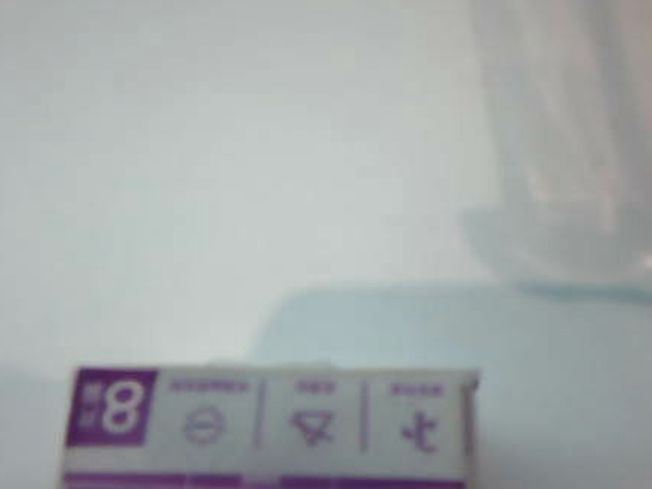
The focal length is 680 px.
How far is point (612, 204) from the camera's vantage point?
0.420 feet

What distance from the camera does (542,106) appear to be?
0.447ft

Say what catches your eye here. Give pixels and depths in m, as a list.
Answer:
- pack [266,485]: 0.083 m
- blurred translucent plastic wall [631,116]: 0.135 m

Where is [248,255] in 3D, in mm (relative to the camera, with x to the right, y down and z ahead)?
(-14, 2, 127)

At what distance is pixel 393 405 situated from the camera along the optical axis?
8.5 centimetres

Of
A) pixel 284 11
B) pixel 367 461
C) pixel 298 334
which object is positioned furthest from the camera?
pixel 284 11

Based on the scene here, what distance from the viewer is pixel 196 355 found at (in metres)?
0.120

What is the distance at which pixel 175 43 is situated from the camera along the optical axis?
0.476 ft

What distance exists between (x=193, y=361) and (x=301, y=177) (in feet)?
0.131

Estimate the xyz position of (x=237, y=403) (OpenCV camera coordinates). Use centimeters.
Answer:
(-1.1, 2.0, 8.7)

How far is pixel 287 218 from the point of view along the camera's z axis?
12.9 cm

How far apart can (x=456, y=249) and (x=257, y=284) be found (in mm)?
37

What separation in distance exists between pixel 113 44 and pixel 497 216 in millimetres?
86

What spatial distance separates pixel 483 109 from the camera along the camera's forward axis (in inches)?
5.38

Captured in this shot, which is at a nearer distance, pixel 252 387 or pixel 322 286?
pixel 252 387

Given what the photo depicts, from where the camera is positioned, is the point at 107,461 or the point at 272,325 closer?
the point at 107,461

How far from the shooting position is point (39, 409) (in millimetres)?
118

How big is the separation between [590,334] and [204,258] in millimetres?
70
